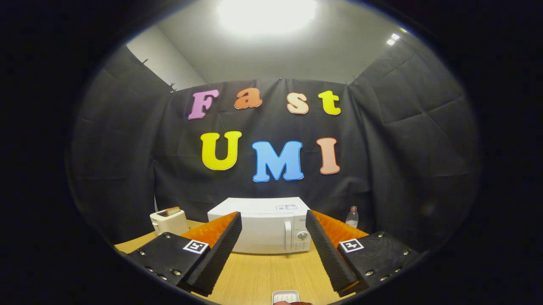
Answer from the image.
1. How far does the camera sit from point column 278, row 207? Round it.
approximately 54 centimetres
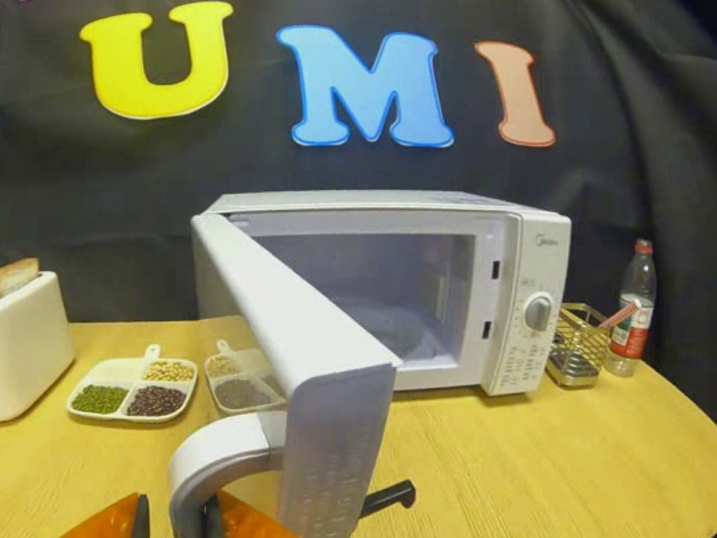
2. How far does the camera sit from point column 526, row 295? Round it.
approximately 46 centimetres
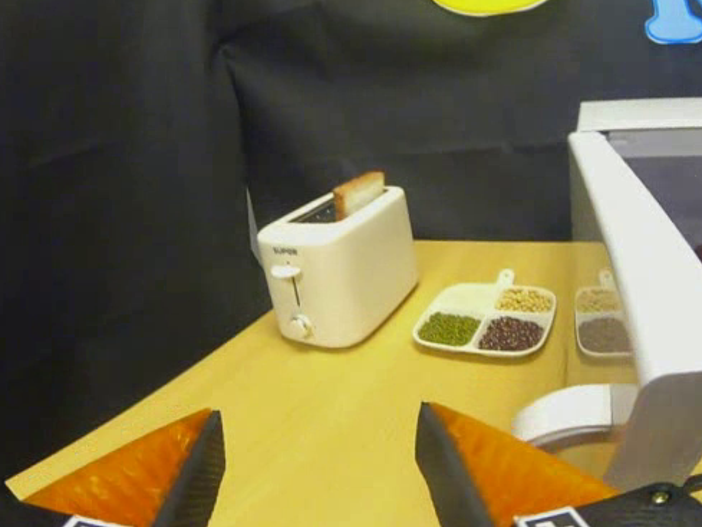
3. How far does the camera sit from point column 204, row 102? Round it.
approximately 85 centimetres
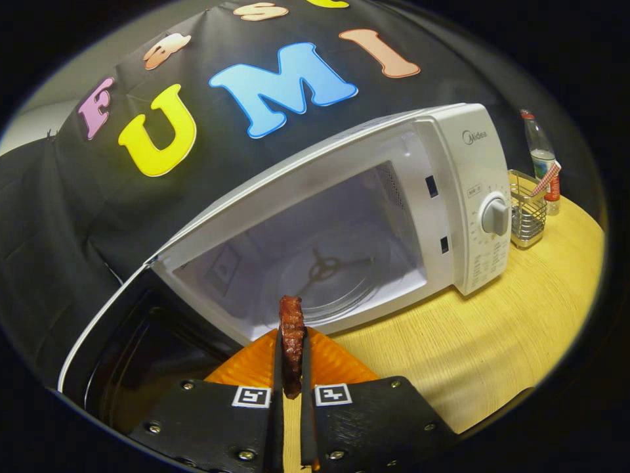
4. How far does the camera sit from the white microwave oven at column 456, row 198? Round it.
approximately 15 centimetres
